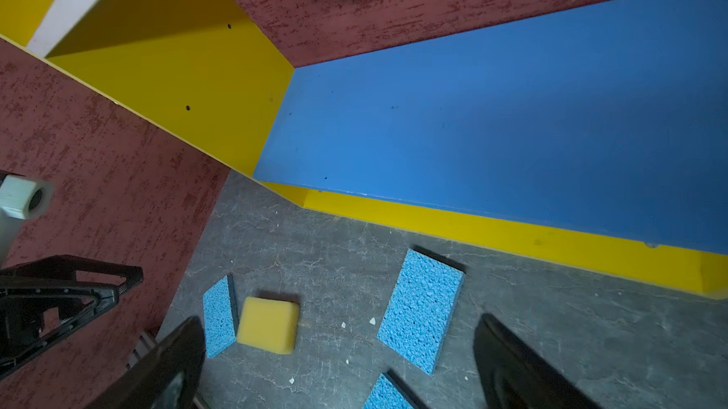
(1) Suppose the robot is aiming for the yellow sponge at pixel column 269, row 318 but is positioned above the blue sponge at pixel column 415, row 323 by mistake. To fix this, should it move right or left?
Solution: left
(2) Suppose the blue sponge at pixel column 415, row 323 is to be moved into the yellow sponge at pixel column 269, row 318's column of the photo. Is the needed shift toward the right?
Solution: no
